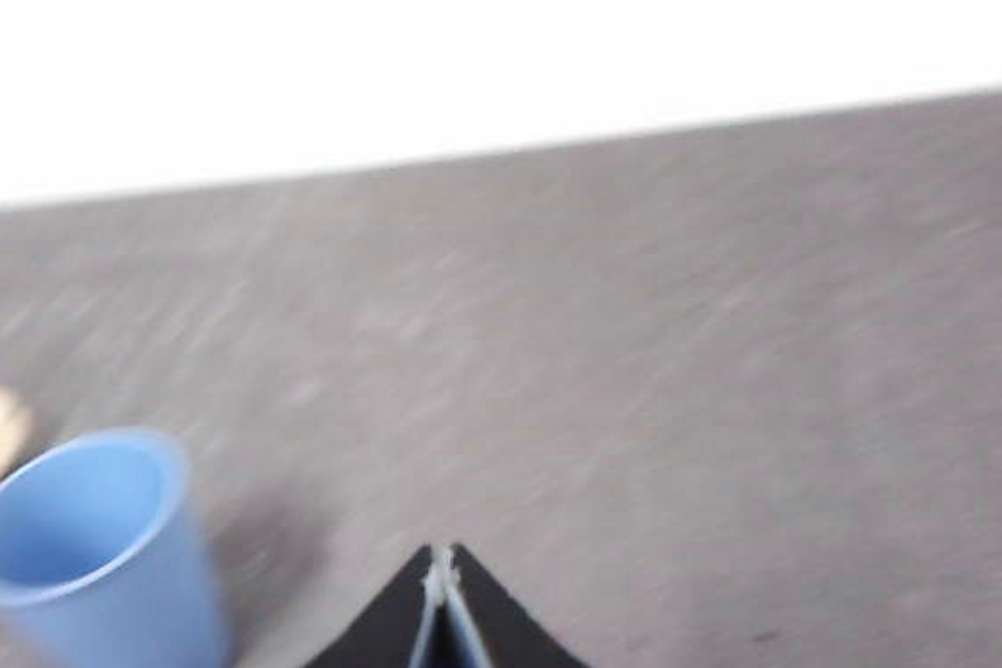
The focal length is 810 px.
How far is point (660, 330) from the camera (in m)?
0.507
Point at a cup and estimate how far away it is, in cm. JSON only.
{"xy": [83, 554], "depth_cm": 35.5}
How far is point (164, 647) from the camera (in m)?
0.325
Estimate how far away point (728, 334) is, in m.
0.494
